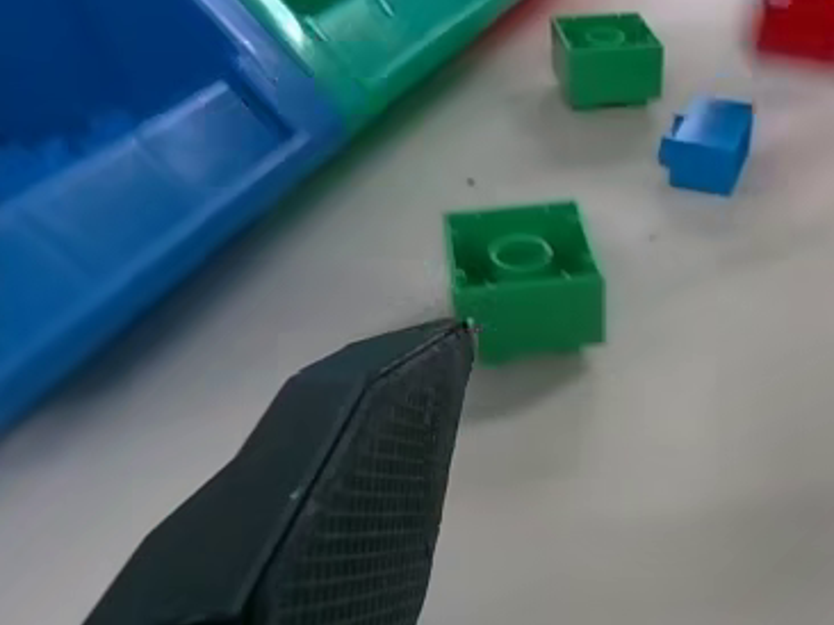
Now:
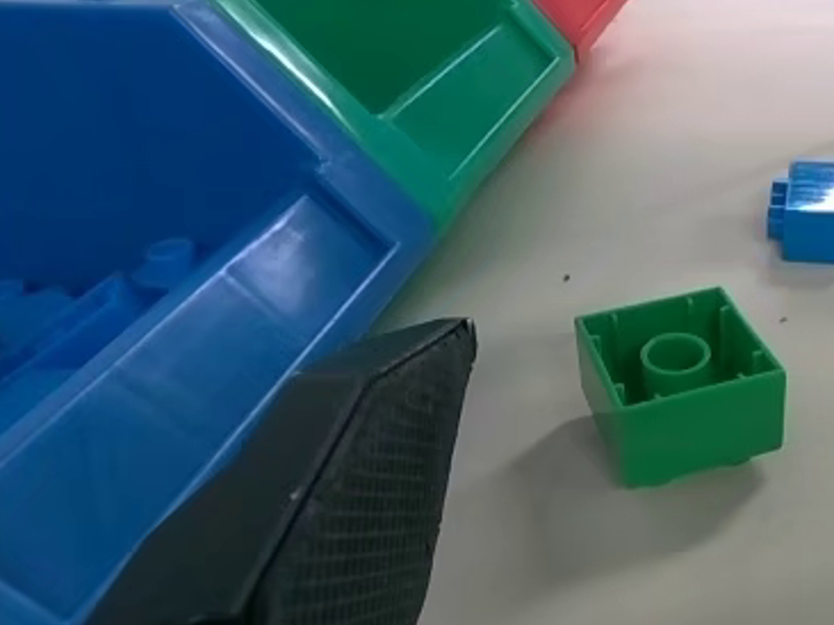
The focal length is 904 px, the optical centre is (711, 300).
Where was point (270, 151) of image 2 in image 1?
[199, 41]
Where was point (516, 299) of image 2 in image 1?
[425, 195]
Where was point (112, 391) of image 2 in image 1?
[23, 226]
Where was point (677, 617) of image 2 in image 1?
[479, 464]
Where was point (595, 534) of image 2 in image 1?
hidden
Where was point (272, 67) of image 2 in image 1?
out of view
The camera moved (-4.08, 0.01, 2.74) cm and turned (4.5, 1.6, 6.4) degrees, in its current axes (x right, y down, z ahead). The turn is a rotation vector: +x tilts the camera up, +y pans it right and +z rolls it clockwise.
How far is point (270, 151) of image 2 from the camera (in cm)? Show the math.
In image 1: (199, 41)
Lens distortion: small
With the camera's turn undone = (199, 41) rotated by (-4.5, -1.6, -6.4) degrees = (152, 172)
Shift in x = 152 - 270 = -118 px
Pixels from centre = 152 - 711 = -559 px
Depth = (focal length · move right - pixels from centre · move ahead) / shift = (904 · (-4.08) - (-559) · 2.74) / (-118) = (-3688.32 - (-1531.66)) / (-118) = -2156.66 / (-118) = 18.3 cm
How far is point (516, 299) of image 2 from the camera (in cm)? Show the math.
In image 1: (425, 195)
Lens distortion: small
With the camera's turn undone = (425, 195) rotated by (-4.5, -1.6, -6.4) degrees = (392, 300)
Shift in x = 392 - 516 = -124 px
Pixels from centre = 392 - 711 = -319 px
Depth = (focal length · move right - pixels from centre · move ahead) / shift = (904 · (-4.08) - (-319) · 2.74) / (-124) = (-3688.32 - (-874.06)) / (-124) = -2814.26 / (-124) = 22.7 cm
